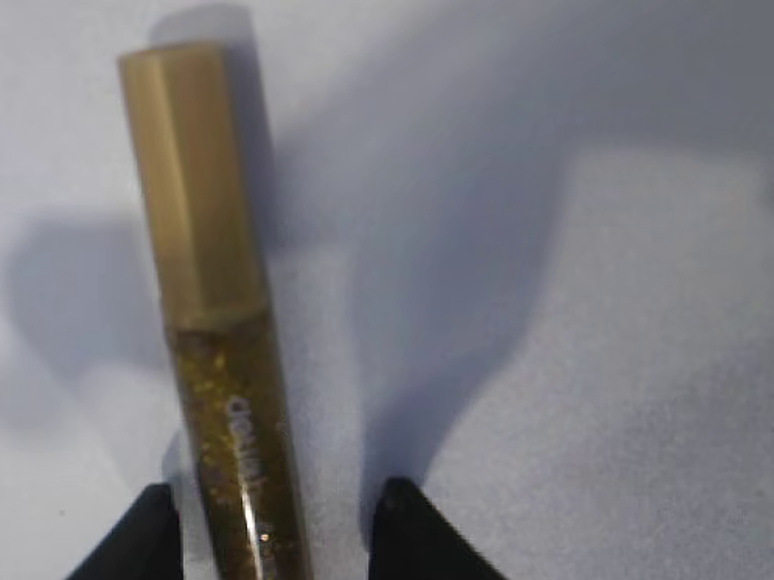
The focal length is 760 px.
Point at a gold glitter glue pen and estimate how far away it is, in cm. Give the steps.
Location: (212, 283)
Edge pixels: (184, 407), (282, 390)
Size in the image = √((282 − 184)² + (407 − 390)²) = 99 px
Actual size ≈ 1.3 cm
Distance from the camera = focal length × actual size ÷ size in the image = 760 × 1.3 ÷ 99 = 10.0 cm
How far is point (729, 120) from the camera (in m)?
0.088
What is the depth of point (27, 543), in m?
0.132
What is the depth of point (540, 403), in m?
0.108
